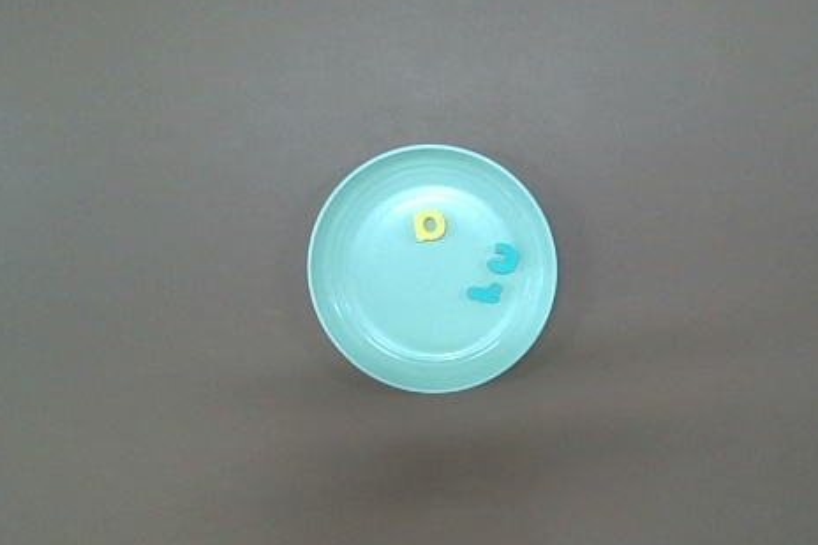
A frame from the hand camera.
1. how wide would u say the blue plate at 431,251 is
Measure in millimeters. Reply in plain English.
In reality, the blue plate at 431,251 is 196 millimeters wide.
